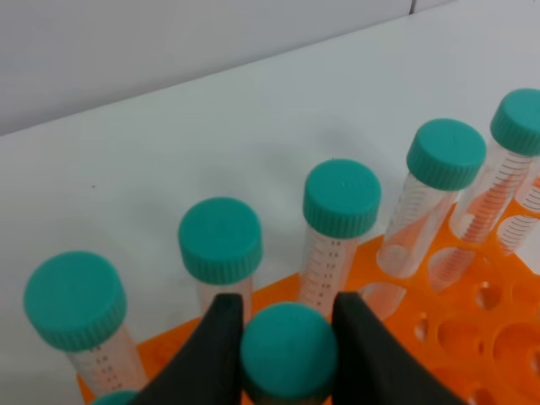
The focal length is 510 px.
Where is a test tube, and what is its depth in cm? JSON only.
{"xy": [288, 353], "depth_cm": 10.2}
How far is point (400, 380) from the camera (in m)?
0.08
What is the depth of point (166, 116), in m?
0.34
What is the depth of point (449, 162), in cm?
14.9
